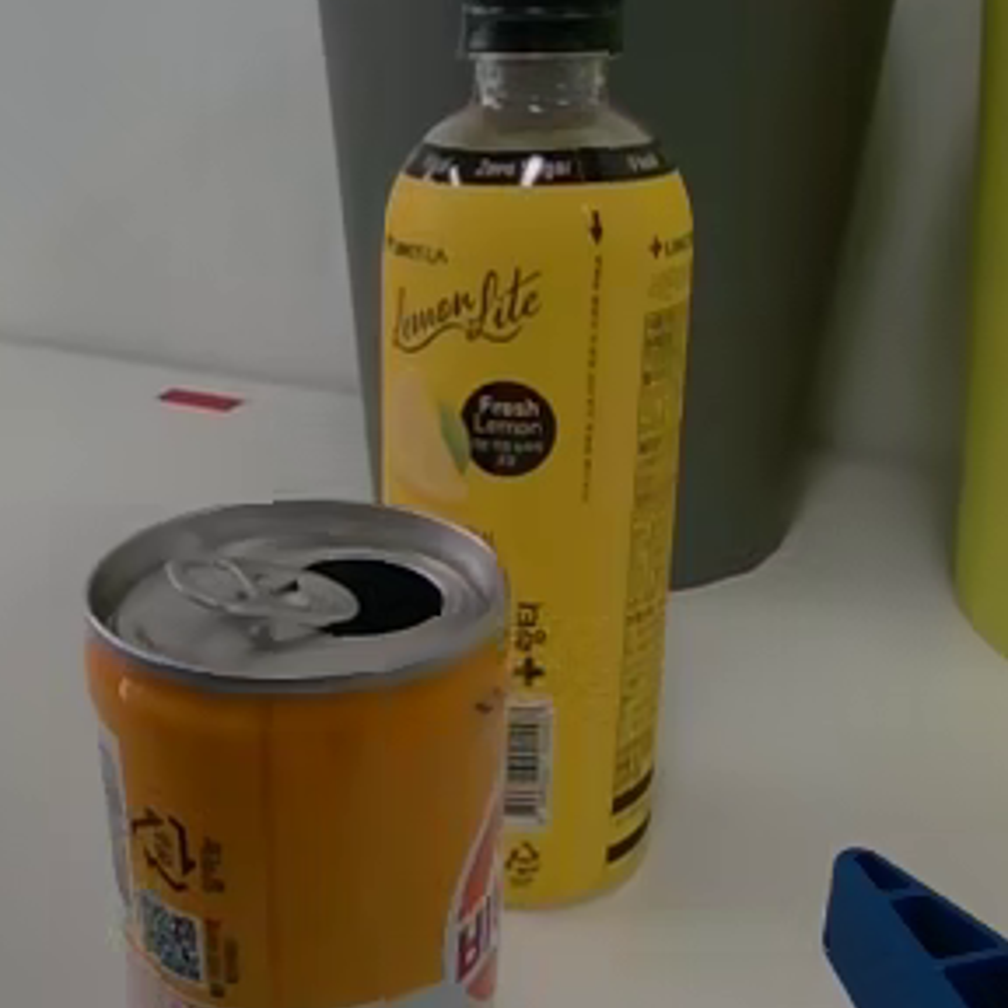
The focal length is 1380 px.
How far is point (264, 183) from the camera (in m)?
0.67
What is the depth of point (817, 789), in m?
0.35
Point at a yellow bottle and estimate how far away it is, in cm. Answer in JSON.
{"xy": [537, 281], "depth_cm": 25.8}
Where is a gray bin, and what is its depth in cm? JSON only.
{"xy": [757, 26], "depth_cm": 38.3}
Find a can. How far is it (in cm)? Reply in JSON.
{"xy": [302, 771], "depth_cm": 14.9}
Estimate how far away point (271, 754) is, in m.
0.15
